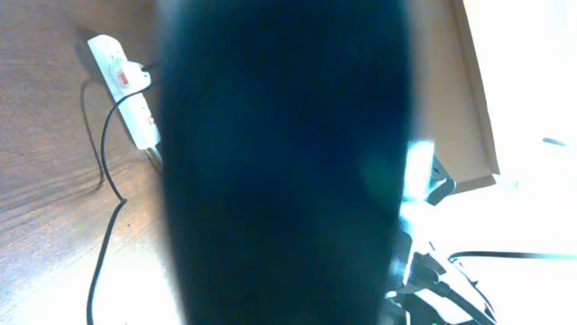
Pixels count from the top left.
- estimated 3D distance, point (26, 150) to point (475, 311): 0.60 metres
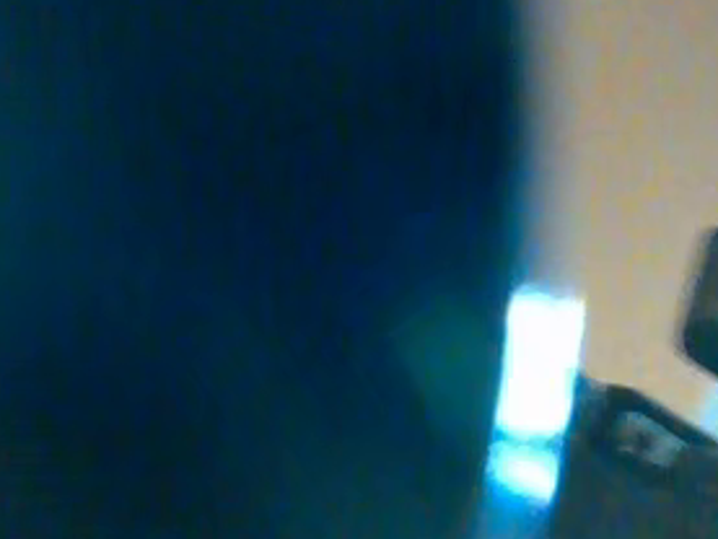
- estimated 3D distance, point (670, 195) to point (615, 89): 0.12 metres
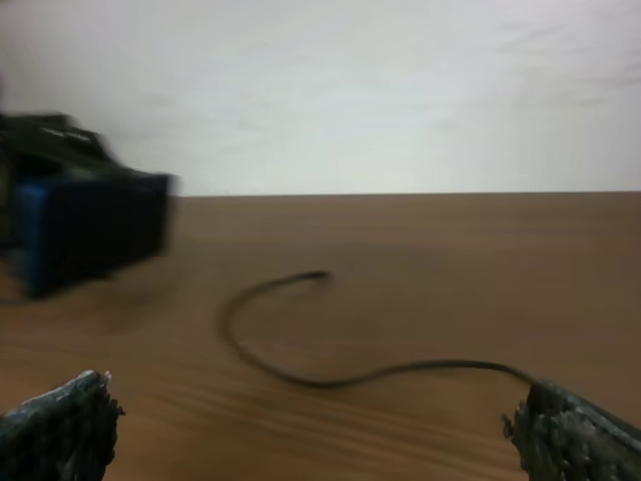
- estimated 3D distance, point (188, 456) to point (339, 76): 0.48 metres
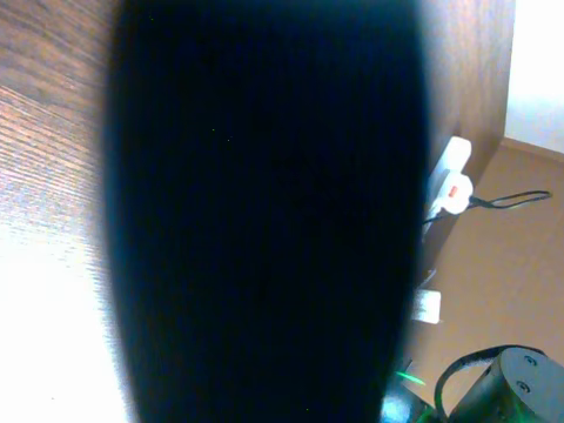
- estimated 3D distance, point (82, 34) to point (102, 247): 0.10 metres
